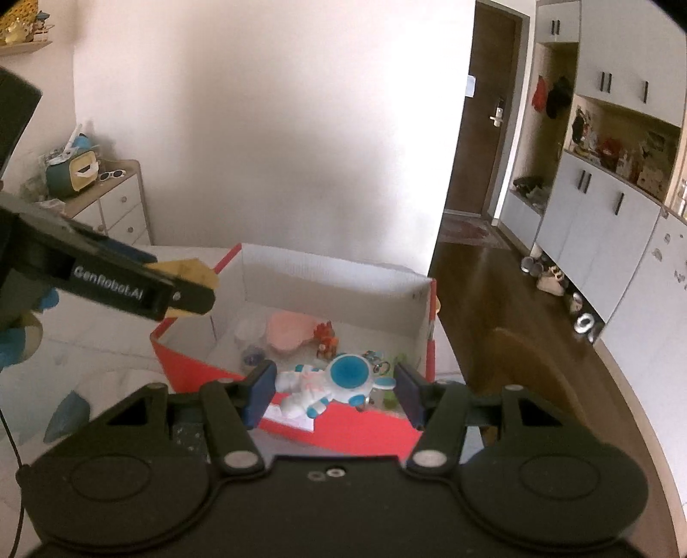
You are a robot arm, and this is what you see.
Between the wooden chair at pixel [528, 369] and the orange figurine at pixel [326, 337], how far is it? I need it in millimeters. 309 millimeters
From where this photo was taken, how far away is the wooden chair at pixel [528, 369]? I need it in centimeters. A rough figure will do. 41 centimeters
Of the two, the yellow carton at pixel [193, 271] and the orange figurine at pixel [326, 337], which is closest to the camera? The yellow carton
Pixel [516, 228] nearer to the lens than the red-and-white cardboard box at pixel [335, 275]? No
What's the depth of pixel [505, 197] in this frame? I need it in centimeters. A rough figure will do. 259 centimeters
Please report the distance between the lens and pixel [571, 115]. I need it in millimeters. 1542 millimeters
